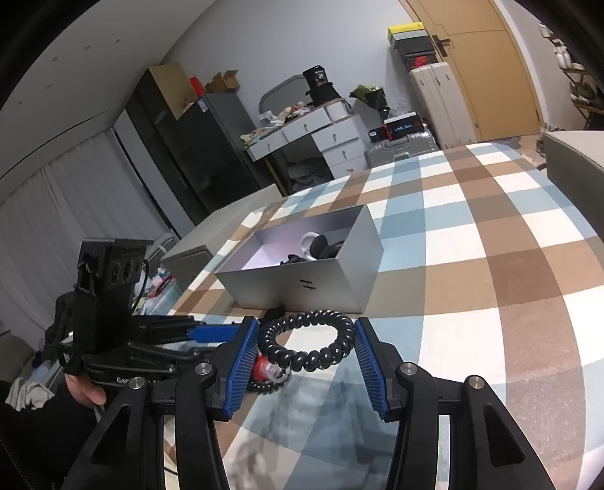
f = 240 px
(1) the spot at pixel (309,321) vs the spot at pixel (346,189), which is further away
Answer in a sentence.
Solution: Seen from the camera, of the spot at pixel (309,321) and the spot at pixel (346,189) the further one is the spot at pixel (346,189).
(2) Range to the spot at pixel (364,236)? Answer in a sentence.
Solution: The distance from the camera to the spot at pixel (364,236) comes out to 22.6cm.
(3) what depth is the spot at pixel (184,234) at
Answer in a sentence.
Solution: Measured from the camera, the spot at pixel (184,234) is 305.9cm away.
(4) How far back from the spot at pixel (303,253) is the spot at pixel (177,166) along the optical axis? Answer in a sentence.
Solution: With the spot at pixel (303,253) set to zero depth, the spot at pixel (177,166) sits at 209.6cm.
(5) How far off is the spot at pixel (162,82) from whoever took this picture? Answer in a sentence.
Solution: The spot at pixel (162,82) is at a depth of 182.1cm.
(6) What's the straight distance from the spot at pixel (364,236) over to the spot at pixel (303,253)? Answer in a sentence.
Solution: Taking depth into account, the spot at pixel (364,236) and the spot at pixel (303,253) are 11.2cm apart.
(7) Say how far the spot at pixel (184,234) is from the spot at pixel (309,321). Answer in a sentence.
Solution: Taking depth into account, the spot at pixel (184,234) and the spot at pixel (309,321) are 337.0cm apart.
